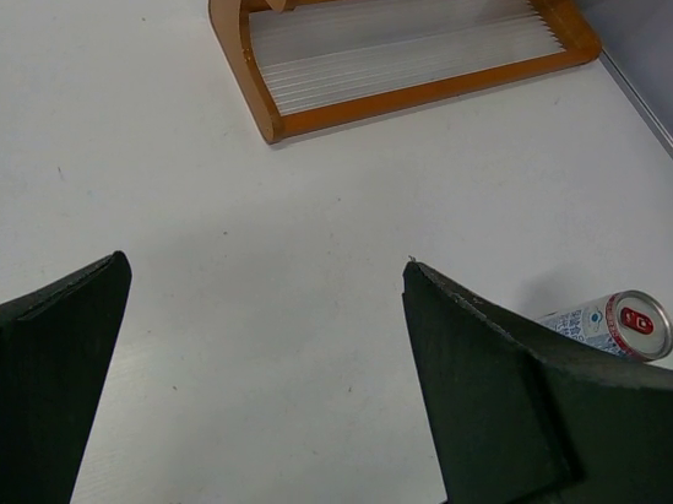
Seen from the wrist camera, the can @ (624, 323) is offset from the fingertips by 0.257 m right.
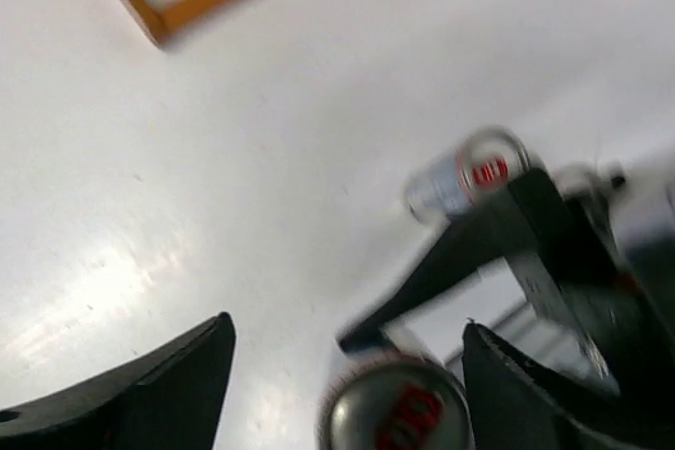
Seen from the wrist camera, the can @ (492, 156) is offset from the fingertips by 0.086 m right.
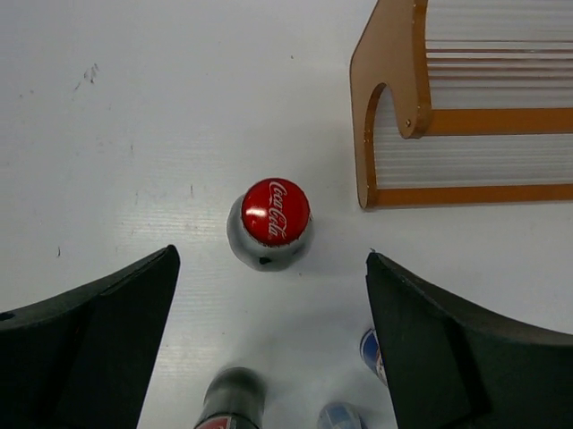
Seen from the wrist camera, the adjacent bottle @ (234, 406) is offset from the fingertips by 0.038 m left.
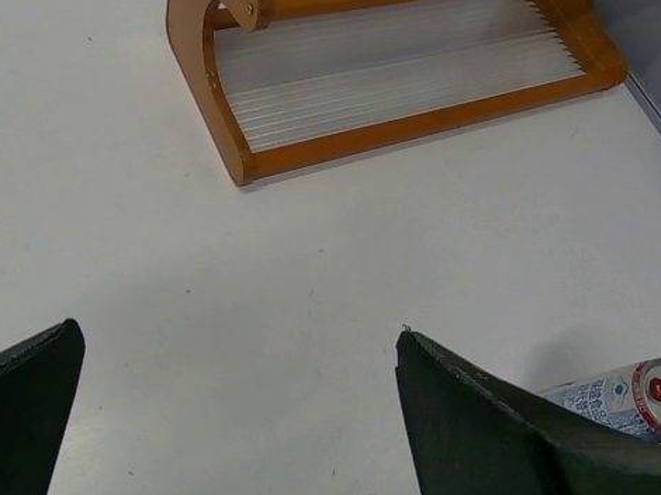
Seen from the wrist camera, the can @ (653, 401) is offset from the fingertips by 0.253 m right.
